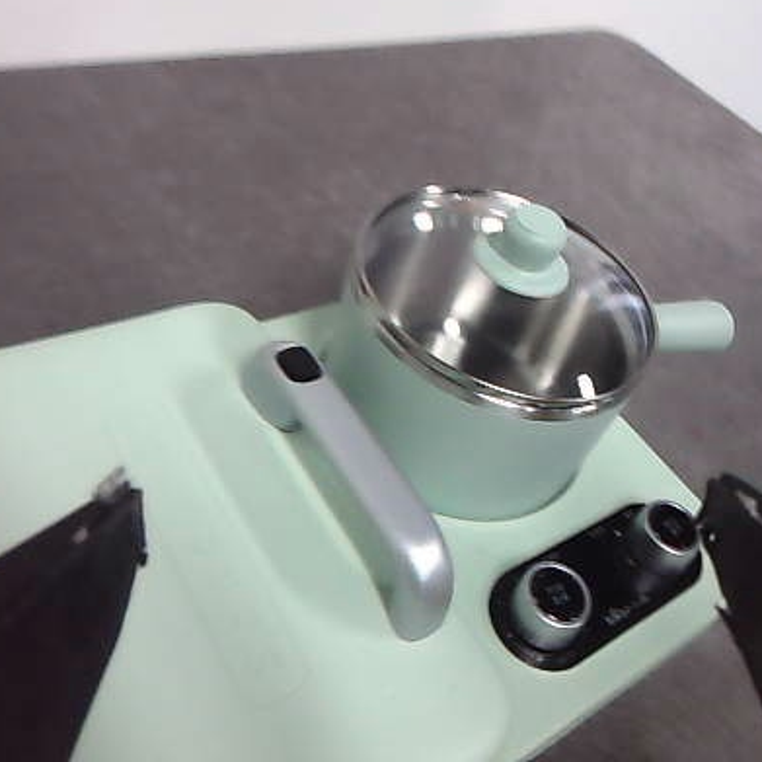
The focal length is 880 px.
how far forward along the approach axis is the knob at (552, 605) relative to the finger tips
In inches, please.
Approx. 8.4 in.

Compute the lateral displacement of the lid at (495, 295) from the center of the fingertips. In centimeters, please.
Roughly 3.2 cm right for the lid at (495, 295).

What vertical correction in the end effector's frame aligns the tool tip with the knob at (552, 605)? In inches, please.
Move the gripper 7.6 in down.

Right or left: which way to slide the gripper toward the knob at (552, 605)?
Right, that's it.

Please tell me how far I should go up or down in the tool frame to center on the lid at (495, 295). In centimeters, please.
The gripper should go 7.4 cm down.

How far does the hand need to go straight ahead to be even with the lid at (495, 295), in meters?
Around 0.283 m to go.

